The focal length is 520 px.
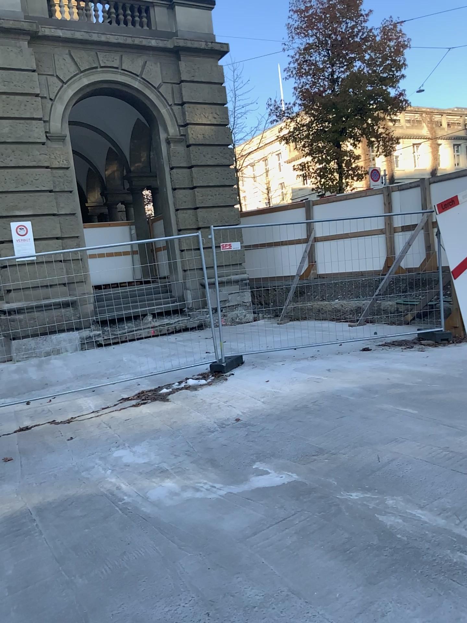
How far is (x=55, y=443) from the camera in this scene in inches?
190

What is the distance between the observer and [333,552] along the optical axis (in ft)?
8.48

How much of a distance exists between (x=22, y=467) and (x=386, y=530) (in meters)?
3.06

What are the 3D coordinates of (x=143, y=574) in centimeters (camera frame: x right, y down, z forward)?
(-45, 136, 261)

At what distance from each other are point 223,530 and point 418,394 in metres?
2.55

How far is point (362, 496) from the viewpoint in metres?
3.09

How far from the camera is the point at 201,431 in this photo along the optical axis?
15.4 feet

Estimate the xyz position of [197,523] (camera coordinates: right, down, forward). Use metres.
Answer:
(-0.21, 1.30, 3.07)

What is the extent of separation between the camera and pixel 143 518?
3227 mm

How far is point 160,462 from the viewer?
4.09 metres

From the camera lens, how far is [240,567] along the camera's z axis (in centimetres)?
256

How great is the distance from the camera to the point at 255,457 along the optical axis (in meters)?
3.93

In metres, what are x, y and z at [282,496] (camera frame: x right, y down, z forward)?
(0.31, 1.21, 3.25)

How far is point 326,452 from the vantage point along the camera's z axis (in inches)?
150

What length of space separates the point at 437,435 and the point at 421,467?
0.56 m
